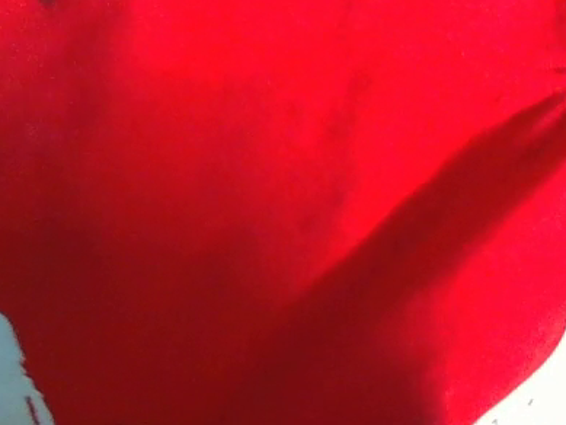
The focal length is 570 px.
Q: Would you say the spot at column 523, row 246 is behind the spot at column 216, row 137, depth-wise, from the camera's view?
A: Yes
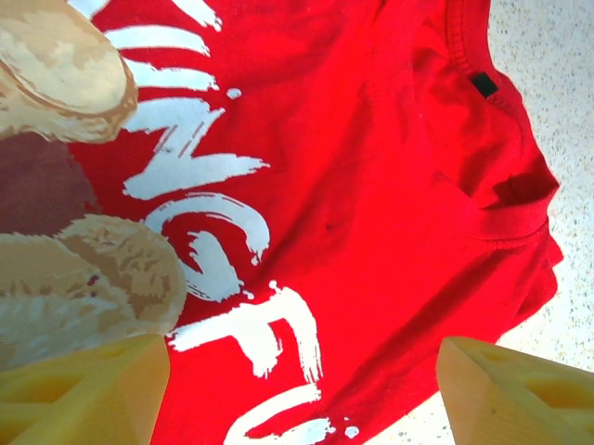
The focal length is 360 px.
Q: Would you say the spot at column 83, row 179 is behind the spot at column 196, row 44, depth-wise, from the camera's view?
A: No
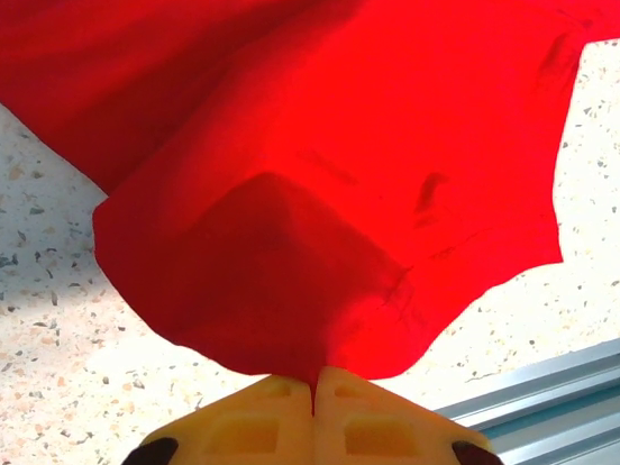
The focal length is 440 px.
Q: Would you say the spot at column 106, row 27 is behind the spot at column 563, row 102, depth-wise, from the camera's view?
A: No
